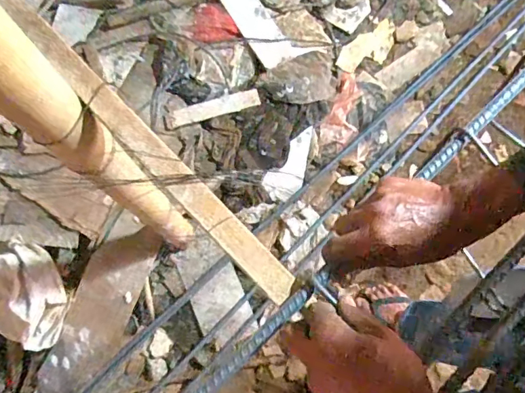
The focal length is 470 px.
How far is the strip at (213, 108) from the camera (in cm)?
132.8
